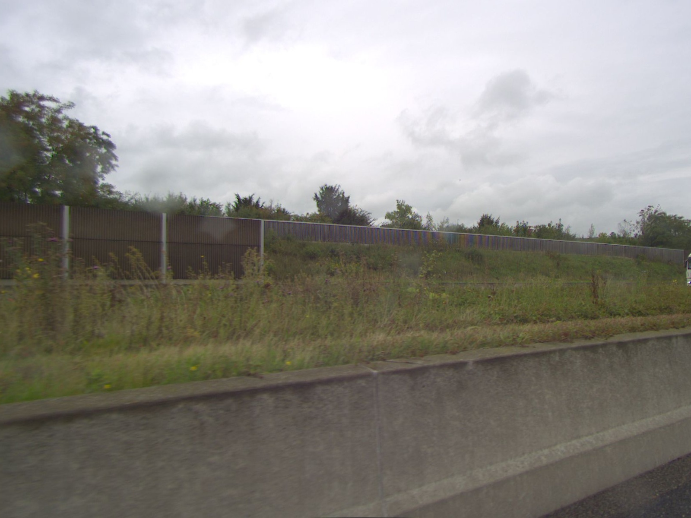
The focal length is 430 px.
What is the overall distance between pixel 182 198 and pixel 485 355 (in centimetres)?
3327

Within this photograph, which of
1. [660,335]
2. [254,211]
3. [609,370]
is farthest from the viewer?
[254,211]

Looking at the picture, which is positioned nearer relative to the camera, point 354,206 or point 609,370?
point 609,370

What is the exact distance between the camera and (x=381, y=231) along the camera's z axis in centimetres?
3774

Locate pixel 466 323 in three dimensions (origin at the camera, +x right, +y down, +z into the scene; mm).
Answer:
(1319, 675, 4575)

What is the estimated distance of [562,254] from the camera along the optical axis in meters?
44.6

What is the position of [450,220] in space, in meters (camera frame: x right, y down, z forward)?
(11.15, -3.90, 44.51)

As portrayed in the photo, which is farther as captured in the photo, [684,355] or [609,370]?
[684,355]

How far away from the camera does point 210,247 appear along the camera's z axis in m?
22.7

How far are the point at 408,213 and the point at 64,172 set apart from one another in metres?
28.2

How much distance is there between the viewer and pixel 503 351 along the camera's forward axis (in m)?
2.70

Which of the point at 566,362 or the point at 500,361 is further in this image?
the point at 566,362

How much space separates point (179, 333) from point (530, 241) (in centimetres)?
4812

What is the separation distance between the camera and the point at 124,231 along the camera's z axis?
817 inches

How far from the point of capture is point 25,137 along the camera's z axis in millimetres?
24163

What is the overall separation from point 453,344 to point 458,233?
39.9m

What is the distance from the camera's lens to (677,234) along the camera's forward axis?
65425 millimetres

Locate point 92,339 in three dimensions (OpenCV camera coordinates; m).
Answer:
(-1.93, 0.60, 3.34)

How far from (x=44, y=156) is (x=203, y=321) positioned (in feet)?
91.7

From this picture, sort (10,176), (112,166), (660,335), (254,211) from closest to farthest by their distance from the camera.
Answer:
(660,335) → (10,176) → (254,211) → (112,166)

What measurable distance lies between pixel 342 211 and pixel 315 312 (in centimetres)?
3405

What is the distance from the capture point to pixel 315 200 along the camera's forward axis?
130 feet

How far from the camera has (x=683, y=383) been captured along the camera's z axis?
3.59 meters
